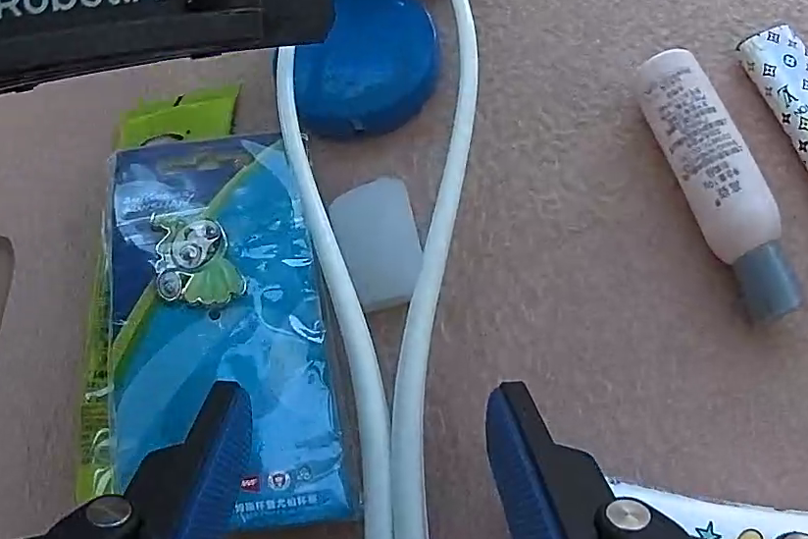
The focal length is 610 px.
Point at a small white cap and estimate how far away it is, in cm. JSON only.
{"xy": [371, 217], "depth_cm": 15.2}
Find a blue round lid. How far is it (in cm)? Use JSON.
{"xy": [371, 75], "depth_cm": 16.5}
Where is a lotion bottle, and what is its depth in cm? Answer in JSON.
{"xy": [731, 199], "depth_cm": 12.2}
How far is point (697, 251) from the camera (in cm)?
13.7
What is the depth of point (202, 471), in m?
0.090
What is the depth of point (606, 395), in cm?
13.3
